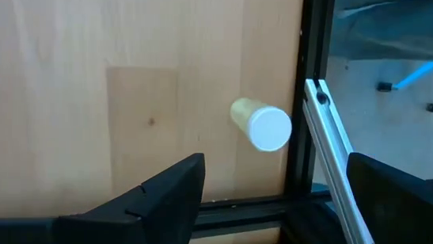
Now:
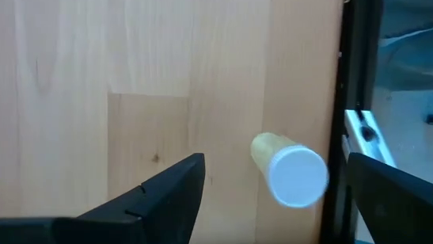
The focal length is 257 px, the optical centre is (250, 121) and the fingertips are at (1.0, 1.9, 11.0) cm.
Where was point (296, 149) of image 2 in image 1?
[268, 109]
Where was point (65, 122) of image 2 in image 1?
[68, 92]
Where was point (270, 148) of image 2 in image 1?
[247, 110]
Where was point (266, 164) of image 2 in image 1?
[245, 123]
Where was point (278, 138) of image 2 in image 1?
[252, 101]
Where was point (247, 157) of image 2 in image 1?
[227, 117]
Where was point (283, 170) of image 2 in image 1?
[260, 126]
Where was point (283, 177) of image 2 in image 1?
[260, 130]
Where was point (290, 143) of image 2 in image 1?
[262, 105]
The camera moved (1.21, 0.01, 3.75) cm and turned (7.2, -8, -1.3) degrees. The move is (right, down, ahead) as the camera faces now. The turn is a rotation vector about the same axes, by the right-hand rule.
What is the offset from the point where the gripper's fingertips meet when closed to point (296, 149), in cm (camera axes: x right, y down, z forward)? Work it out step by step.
In image 1: (268, 109)
Lens distortion: small, but there's too little parallax to triangulate reliably
Depth ≈ 11.0 cm
Right of the camera = (x − centre x) × depth / focal length = (296 − 250) × 11.0 / 257 = 2.0 cm
Down from the camera = (y − centre y) × depth / focal length = (149 − 121) × 11.0 / 257 = 1.2 cm
Offset = (right, down, depth) − fingertips = (2.0, 1.2, 11.0) − (1.0, 1.9, 11.0) = (1.0, -0.7, 0.0) cm
Would closing now pinch that exact spot? yes
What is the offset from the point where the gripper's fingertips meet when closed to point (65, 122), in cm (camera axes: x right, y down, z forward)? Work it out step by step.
In image 1: (68, 92)
Lens distortion: small
Corrected for the turn = (68, 92) rotated by (-7.2, 8, 1.3) degrees = (119, 122)
Parallax in x = 119 − 65 = 54 px
Pixels from centre = 119 − 250 = -131 px
Depth = (focal length × move right − pixels from centre × move ahead) / parallax = (257 × 1.21 − (-131) × 3.75) / 54 = (310.97 − (-491.25)) / 54 = 802.22 / 54 = 14.9 cm
Right of the camera ≈ -10.9 cm
Down from the camera ≈ 0.0 cm
Offset = (right, down, depth) − fingertips = (-10.9, 0.0, 14.9) − (1.0, 1.9, 11.0) = (-11.9, -1.9, 3.9) cm
Would closing now pinch that exact spot? no
